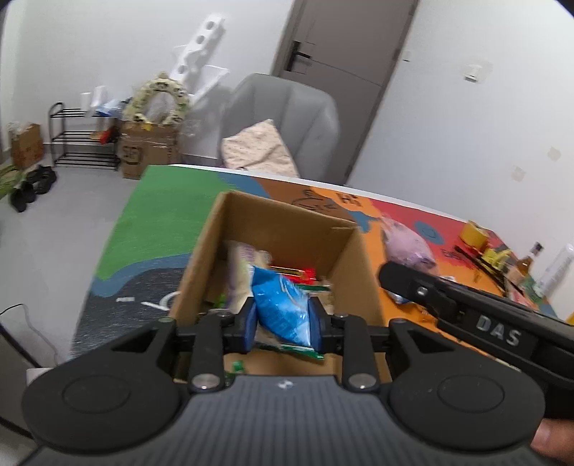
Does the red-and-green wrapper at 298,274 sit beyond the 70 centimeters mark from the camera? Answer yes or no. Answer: no
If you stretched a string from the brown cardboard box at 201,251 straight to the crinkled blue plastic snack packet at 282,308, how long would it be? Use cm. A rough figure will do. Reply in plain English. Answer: The straight-line distance between the brown cardboard box at 201,251 and the crinkled blue plastic snack packet at 282,308 is 10 centimeters.
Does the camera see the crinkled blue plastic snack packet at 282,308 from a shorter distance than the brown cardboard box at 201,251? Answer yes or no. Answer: yes
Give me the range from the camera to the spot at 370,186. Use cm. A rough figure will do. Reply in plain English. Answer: The spot at 370,186 has a depth from the camera of 189 centimeters.
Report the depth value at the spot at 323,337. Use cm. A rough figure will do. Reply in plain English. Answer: The spot at 323,337 is at a depth of 10 centimeters.
